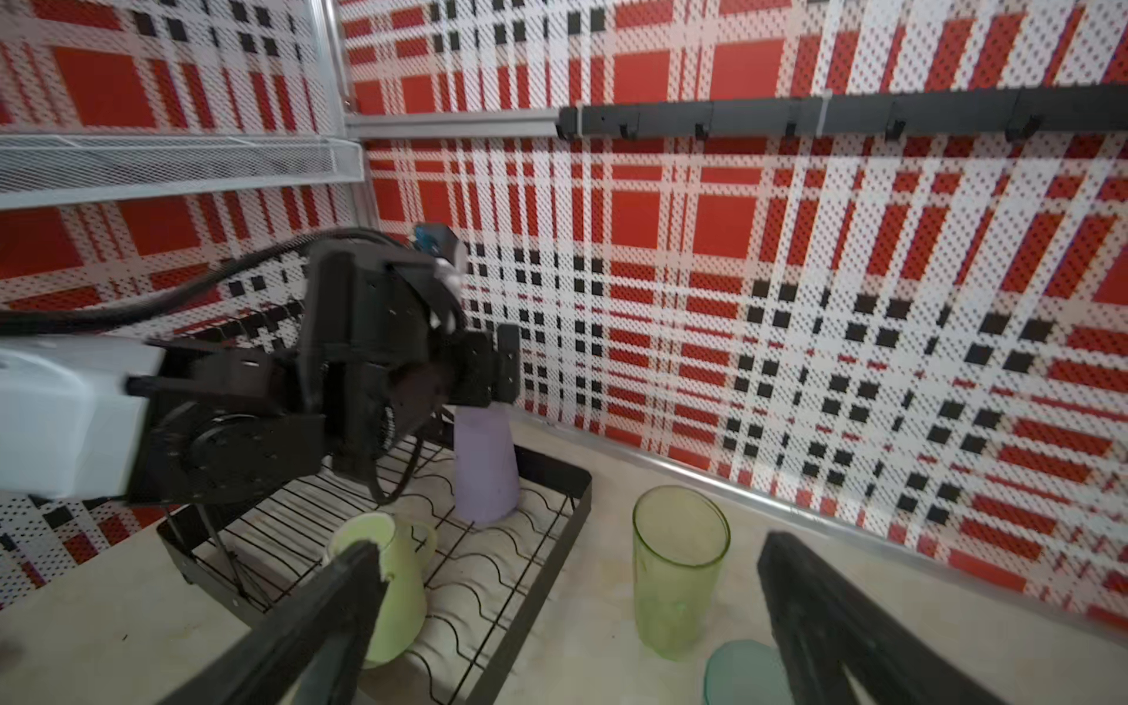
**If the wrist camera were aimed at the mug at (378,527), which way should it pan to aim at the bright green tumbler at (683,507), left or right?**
Right

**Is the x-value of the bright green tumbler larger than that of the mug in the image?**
Yes

